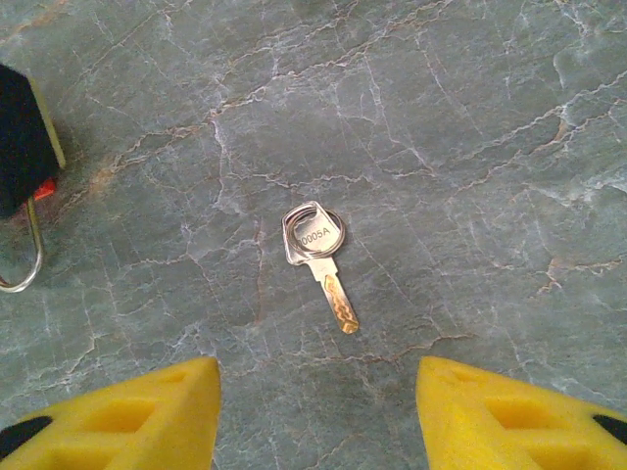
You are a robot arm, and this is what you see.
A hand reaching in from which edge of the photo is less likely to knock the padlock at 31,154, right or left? right
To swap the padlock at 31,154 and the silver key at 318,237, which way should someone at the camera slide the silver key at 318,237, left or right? left
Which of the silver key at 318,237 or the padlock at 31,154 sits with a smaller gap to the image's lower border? the silver key
